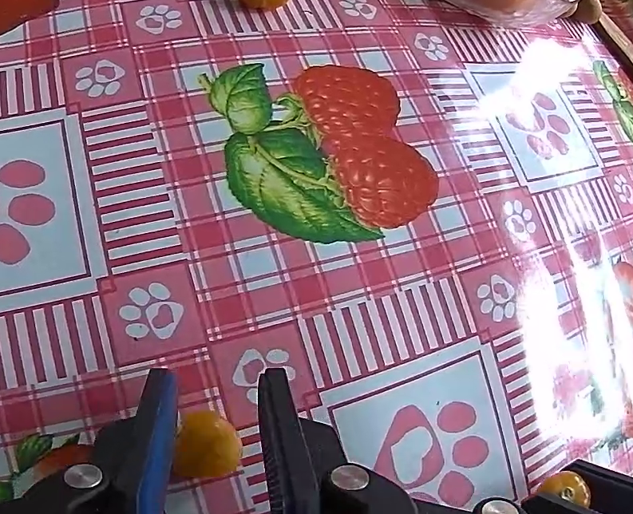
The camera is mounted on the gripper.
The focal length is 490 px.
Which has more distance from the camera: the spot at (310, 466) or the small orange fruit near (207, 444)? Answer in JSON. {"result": "small orange fruit near (207, 444)"}
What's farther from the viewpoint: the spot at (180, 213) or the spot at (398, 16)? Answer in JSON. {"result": "spot at (398, 16)"}
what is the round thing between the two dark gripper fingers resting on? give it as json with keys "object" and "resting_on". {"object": "round yellow-orange fruit", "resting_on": "patterned tablecloth"}
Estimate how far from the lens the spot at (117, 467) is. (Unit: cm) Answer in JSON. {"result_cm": 7.8}
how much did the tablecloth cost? i can't tell what it cost from a photo.
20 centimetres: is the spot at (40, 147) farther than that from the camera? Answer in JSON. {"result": false}
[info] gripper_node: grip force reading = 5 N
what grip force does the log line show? 5 N
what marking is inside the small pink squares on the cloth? white paw prints
